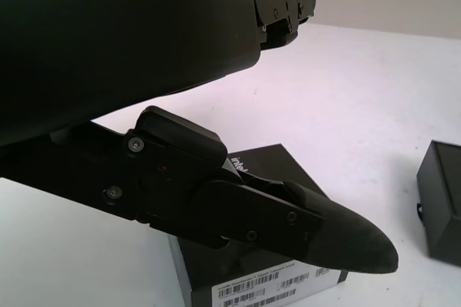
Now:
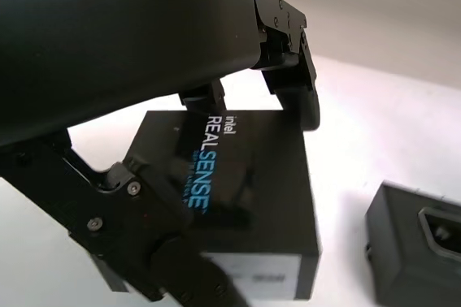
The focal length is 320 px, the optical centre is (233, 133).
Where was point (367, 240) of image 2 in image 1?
[418, 200]
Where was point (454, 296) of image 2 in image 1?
out of view
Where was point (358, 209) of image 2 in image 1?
[407, 170]
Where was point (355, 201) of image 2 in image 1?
[404, 163]
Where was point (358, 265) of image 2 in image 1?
[409, 222]
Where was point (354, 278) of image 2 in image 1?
[404, 234]
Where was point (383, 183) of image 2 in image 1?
[433, 142]
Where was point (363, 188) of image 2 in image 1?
[413, 151]
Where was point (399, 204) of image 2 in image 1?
[449, 159]
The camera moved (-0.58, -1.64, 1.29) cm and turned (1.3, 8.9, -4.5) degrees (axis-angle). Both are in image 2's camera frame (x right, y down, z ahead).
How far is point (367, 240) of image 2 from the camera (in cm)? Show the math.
In image 1: (418, 200)
Lens distortion: small
Without the rotation = (418, 200) rotated by (-1.3, -8.9, 4.5) degrees = (352, 214)
Shift in y = 214 - 240 = -26 px
Pixels from centre = 214 - 133 = 81 px
Depth = (focal length * move down - pixels from centre * move ahead) / shift = (320 * (-1.64) - 81 * 1.29) / (-26) = (-524.8 - 104.49) / (-26) = -629.29 / (-26) = 24.2 cm
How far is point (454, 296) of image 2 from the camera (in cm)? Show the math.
In image 1: out of view, so can't triangulate
Estimated depth: about 17.0 cm
